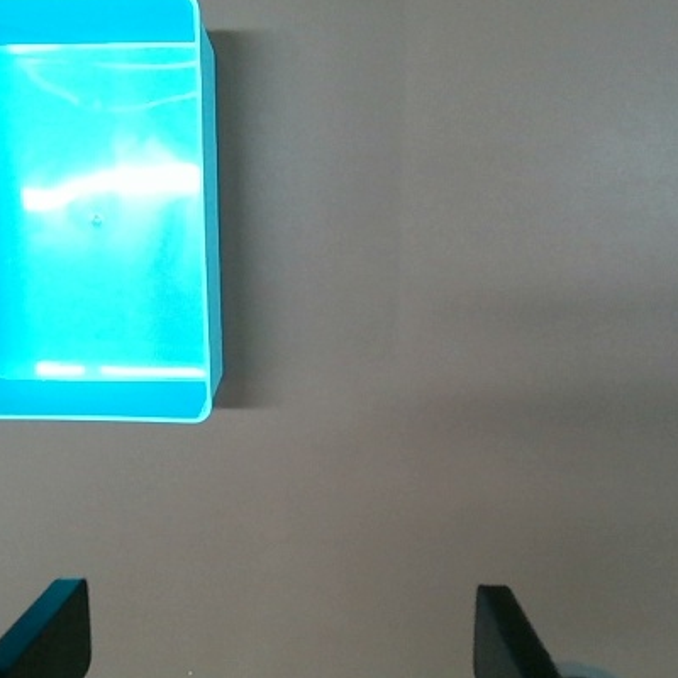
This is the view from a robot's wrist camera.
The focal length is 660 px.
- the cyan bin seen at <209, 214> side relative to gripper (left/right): left
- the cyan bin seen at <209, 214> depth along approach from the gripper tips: 38.8 cm
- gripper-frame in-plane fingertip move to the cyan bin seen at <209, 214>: 8.4 cm to the left, 15.9 cm up
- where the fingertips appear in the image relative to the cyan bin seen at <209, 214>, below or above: below
